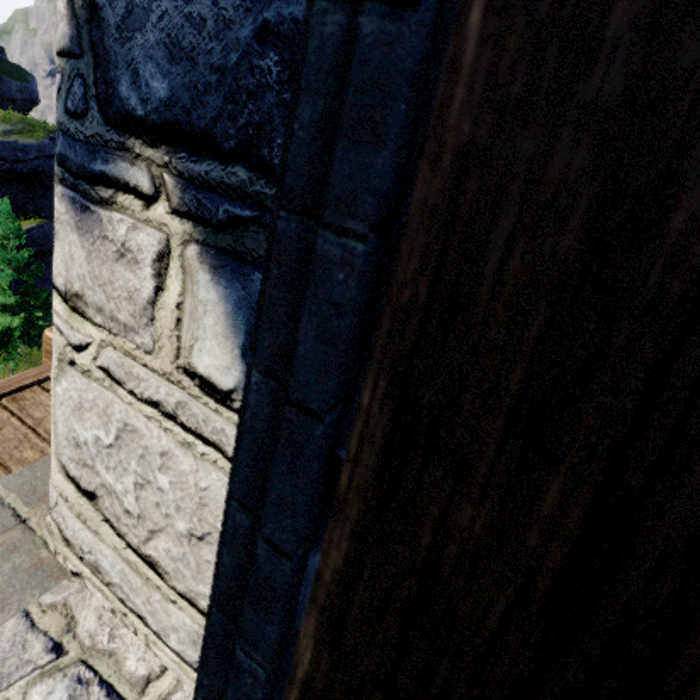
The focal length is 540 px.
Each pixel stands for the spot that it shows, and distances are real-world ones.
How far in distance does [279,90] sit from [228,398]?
2.25 ft

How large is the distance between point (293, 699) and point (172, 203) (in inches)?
38.3

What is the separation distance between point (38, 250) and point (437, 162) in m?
35.6

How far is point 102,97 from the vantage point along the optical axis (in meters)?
1.17

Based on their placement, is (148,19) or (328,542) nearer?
(328,542)

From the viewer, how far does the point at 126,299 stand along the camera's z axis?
1339 mm

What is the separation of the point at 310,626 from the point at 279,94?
2.80 ft

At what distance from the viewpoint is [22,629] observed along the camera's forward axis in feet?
5.74

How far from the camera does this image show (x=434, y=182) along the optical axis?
0.30m

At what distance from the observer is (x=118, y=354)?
142 centimetres

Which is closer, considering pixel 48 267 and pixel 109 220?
pixel 109 220

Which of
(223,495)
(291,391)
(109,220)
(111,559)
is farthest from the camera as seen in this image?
(111,559)

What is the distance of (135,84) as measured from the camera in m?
1.11

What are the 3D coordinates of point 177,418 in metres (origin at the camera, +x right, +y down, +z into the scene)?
(-0.44, 0.17, 1.38)

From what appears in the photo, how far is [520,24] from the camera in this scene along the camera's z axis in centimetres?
25

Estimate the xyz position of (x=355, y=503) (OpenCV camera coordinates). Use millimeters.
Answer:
(2, 105, 402)

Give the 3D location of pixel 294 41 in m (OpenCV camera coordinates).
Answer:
(-0.10, -0.55, 0.90)

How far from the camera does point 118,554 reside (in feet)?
5.62

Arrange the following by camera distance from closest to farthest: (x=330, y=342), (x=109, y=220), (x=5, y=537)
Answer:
(x=330, y=342) → (x=109, y=220) → (x=5, y=537)

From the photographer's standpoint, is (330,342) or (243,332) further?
(243,332)

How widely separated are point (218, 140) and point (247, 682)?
0.91 metres

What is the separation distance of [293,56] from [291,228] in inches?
22.8

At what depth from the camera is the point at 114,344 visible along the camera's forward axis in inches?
55.8
